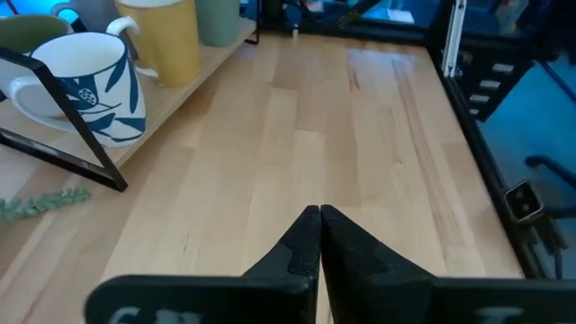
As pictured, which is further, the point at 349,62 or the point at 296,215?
the point at 349,62

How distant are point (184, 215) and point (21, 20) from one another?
30.3 centimetres

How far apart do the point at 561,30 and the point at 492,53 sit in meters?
0.130

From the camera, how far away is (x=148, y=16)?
0.334 metres

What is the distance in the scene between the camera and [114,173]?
338mm

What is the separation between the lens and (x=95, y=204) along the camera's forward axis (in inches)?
13.93

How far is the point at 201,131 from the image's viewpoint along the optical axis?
443 millimetres

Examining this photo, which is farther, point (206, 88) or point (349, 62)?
point (349, 62)

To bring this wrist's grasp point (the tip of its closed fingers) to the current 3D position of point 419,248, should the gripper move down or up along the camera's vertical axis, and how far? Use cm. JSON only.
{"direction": "down", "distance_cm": 8.4}

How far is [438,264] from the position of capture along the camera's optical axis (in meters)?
0.345

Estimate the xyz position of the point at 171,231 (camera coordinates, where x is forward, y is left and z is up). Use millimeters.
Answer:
(341, 140, -78)

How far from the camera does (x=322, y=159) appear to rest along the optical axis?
429 millimetres

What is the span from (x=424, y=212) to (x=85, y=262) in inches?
16.15

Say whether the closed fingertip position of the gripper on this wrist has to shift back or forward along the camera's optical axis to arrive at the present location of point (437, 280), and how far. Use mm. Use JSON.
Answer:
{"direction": "back", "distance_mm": 74}

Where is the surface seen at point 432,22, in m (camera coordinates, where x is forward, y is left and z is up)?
(0.640, -0.314, 0.315)

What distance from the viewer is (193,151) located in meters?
0.418

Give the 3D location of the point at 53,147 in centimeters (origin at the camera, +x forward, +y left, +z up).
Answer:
(34.7, 28.6, 2.1)

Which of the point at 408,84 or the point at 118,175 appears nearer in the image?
the point at 118,175

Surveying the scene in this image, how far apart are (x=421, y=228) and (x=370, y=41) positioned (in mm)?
462

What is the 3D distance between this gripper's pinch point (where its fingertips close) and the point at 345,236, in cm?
3.2

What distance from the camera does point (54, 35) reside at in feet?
1.157

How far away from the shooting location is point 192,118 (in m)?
0.459

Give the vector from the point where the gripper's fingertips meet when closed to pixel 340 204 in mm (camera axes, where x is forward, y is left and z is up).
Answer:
(275, -56, -33)

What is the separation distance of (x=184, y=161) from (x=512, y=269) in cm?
44.1

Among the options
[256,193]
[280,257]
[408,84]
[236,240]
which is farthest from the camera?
[408,84]

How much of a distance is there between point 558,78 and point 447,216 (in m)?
2.839

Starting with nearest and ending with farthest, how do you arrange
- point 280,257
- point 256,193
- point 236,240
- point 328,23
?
point 280,257 < point 236,240 < point 256,193 < point 328,23
